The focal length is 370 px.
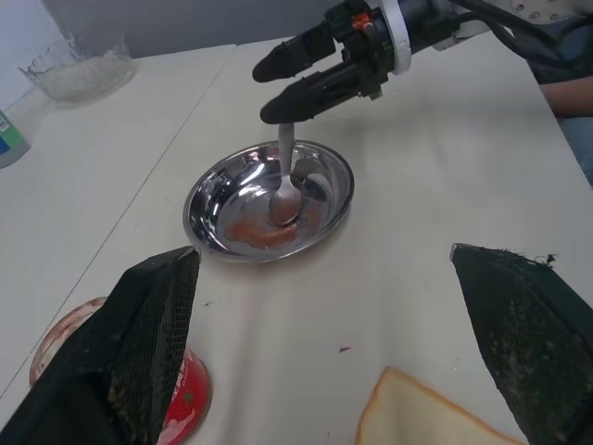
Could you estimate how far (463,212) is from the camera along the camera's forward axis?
0.893ft

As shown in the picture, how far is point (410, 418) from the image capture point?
0.587ft

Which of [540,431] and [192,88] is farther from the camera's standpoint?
[192,88]

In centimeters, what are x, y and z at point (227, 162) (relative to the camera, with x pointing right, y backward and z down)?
(-6.3, -33.5, -5.6)

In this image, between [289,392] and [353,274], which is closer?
[289,392]

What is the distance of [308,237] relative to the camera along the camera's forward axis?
268mm

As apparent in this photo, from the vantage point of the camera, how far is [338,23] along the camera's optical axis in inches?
9.73

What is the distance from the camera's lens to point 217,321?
0.254 meters

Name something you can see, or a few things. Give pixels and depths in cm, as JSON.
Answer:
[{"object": "spoon", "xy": [284, 190], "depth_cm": 31.5}]

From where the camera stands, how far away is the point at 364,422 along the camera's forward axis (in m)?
0.181

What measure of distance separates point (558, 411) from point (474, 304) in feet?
0.101

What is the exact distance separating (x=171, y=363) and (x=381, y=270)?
7.68 inches

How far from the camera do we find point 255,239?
0.297 m

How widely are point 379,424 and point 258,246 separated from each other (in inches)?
6.11

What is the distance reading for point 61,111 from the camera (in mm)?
586

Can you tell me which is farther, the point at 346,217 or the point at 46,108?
the point at 46,108

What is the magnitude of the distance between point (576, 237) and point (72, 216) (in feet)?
1.449

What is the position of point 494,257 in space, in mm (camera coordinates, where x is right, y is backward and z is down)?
(45, -83, 8)
